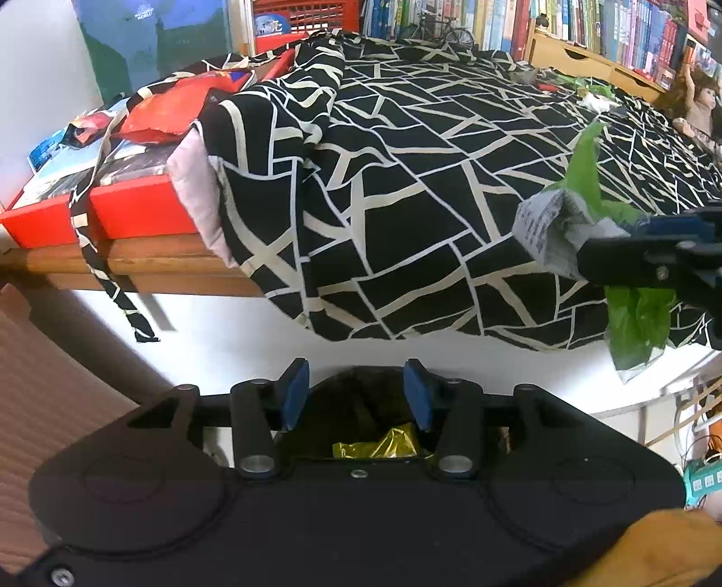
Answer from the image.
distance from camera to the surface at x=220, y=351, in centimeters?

It's about 42.6 cm away.

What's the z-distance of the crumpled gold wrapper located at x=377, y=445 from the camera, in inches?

It's 19.8 in away.

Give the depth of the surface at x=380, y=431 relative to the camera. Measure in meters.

Maybe 0.516 m.

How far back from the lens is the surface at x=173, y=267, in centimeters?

Depth: 23.0 cm.

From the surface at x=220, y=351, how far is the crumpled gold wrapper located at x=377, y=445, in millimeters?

That's roughly 286 mm.

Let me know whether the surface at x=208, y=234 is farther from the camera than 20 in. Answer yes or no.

No

